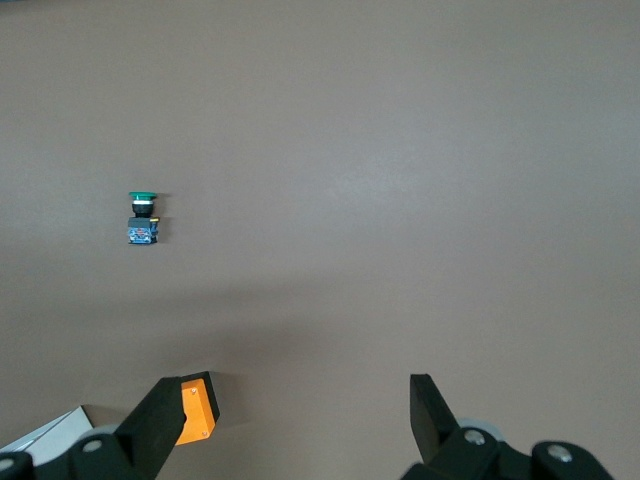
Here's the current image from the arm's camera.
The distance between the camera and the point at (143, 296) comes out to 61 centimetres.
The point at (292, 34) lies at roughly 59 centimetres from the camera.
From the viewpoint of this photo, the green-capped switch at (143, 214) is 58 centimetres away.
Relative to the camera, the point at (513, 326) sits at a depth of 62 centimetres.
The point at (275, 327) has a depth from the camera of 61 centimetres.
